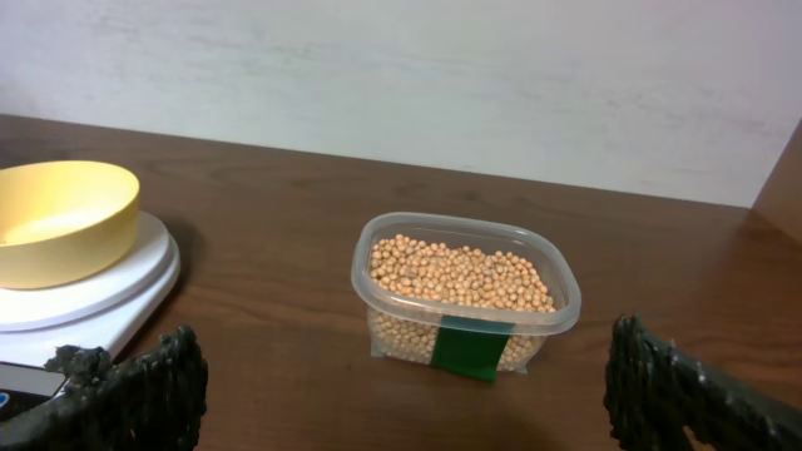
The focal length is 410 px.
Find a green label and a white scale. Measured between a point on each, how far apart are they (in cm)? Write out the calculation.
Green label: pixel (469, 350), depth ≈ 27.9 cm
White scale: pixel (88, 313), depth ≈ 26.7 cm
Offset in the image plane ≈ 25.6 cm
Depth offset = 27.9 - 26.7 = 1.2 cm
Distance = √(offset in the image plane² + depth offset²) = √(25.6² + 1.2²) = 25.6 cm
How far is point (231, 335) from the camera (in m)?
0.306
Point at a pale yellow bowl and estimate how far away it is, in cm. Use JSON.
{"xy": [68, 199], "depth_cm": 32.3}
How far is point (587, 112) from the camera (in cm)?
58.1
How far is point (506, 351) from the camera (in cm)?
28.1
